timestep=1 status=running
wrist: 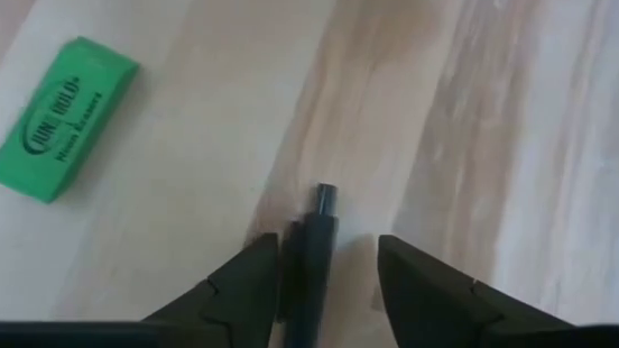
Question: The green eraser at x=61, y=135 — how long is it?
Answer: 4.8 cm.

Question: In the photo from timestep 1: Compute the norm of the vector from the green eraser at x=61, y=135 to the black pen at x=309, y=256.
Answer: 8.0 cm.

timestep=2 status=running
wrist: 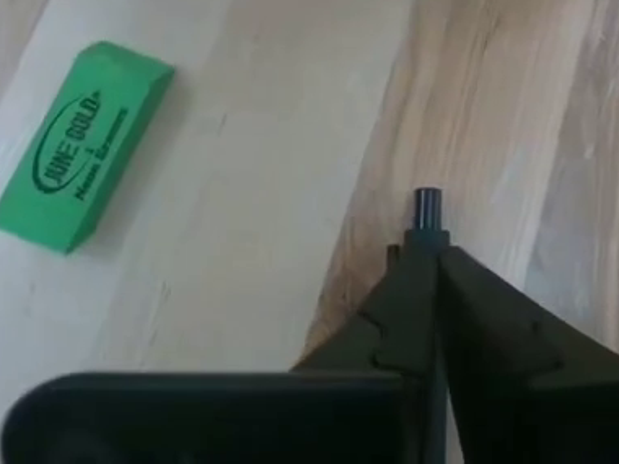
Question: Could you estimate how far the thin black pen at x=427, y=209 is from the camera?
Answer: 12.1 cm.

